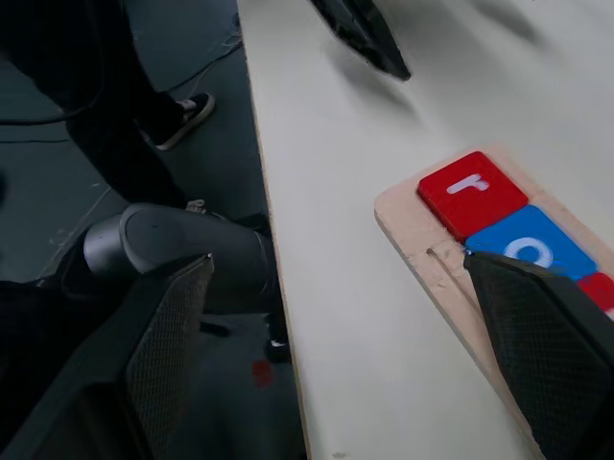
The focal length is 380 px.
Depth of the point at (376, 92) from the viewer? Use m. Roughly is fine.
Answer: approx. 0.20 m
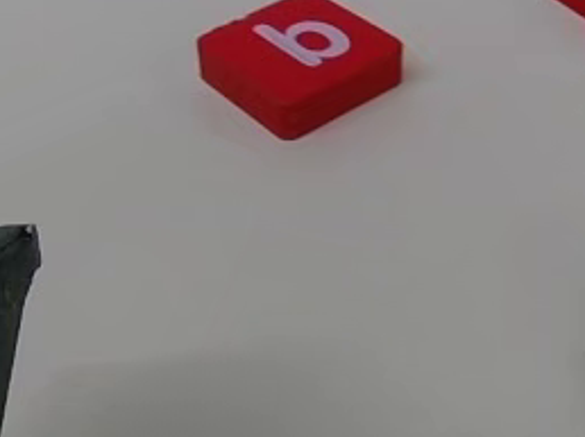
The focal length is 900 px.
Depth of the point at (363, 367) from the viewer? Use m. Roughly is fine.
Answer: approx. 0.12 m
